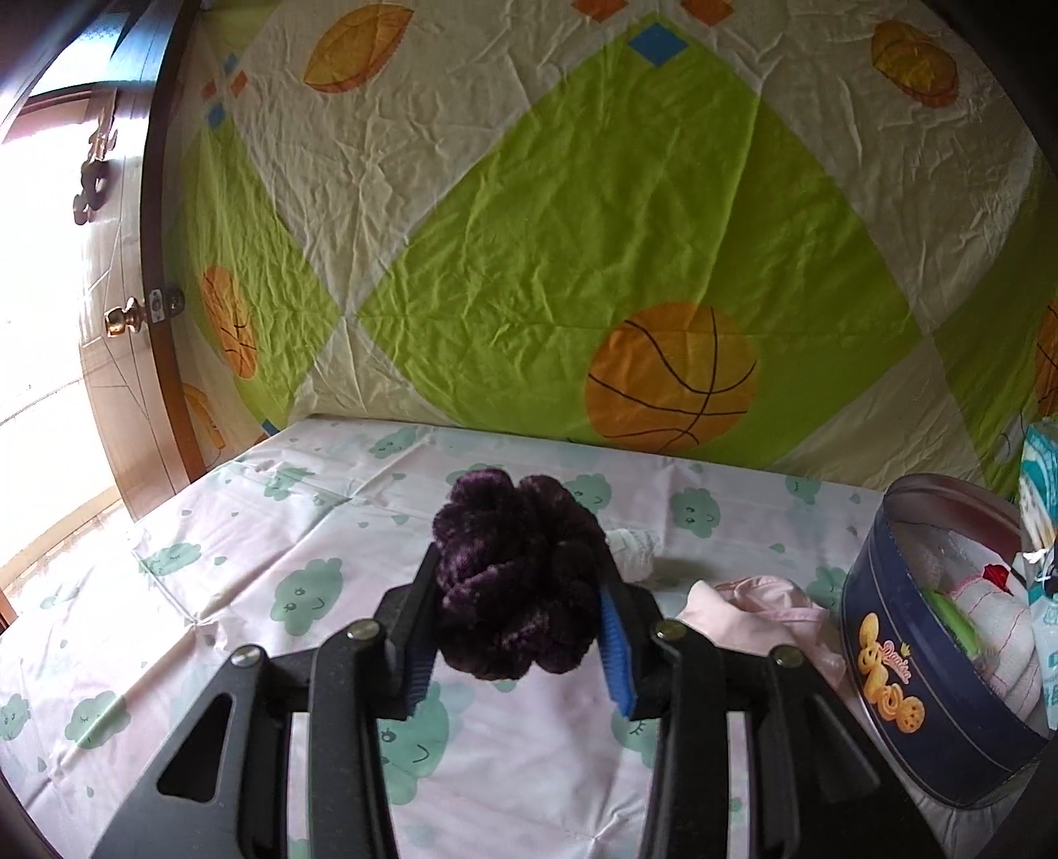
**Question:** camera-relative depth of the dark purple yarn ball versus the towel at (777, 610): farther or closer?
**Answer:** closer

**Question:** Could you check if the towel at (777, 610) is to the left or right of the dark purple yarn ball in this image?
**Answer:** right

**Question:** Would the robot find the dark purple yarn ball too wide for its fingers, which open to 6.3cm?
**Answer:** Nope

